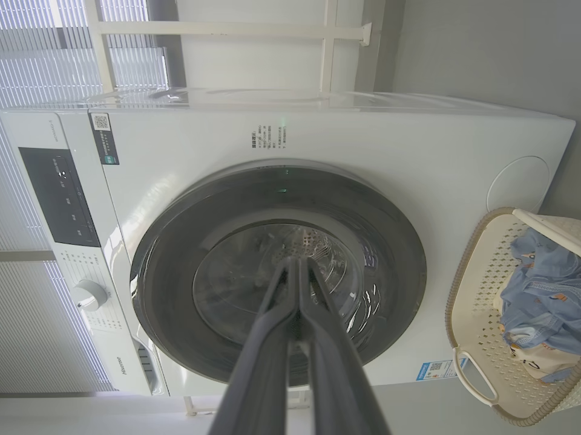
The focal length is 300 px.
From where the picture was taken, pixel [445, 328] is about 59.9 centimetres away.
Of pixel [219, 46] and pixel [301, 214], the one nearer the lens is pixel [301, 214].
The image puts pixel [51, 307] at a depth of 164.6 centimetres.
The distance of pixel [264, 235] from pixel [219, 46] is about 103.1 centimetres.
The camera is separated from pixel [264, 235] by 48.8 centimetres.
